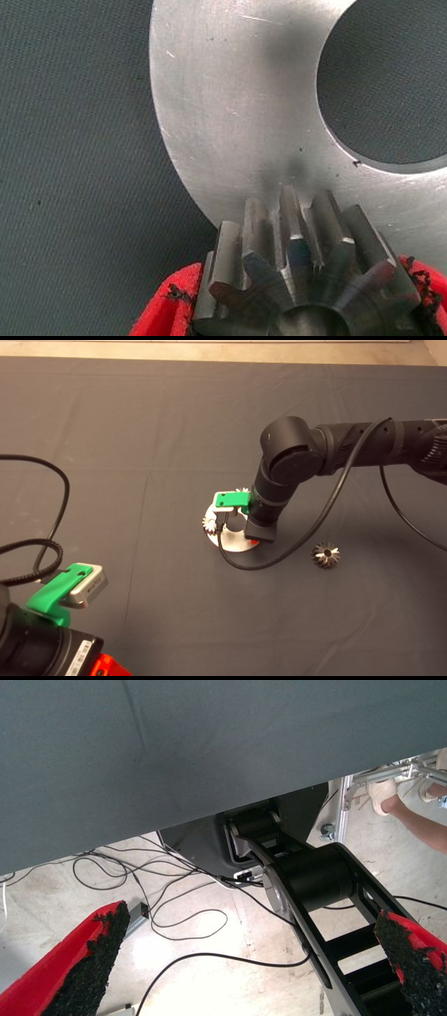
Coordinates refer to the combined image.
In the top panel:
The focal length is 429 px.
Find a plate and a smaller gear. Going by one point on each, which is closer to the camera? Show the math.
Plate: pixel (236, 120), depth ≈ 11.4 cm
Smaller gear: pixel (305, 327), depth ≈ 8.2 cm
Compare the depths: 8.2 < 11.4
Closer: smaller gear
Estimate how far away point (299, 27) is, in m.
0.105
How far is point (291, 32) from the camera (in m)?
0.105
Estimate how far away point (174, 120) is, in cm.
11.6
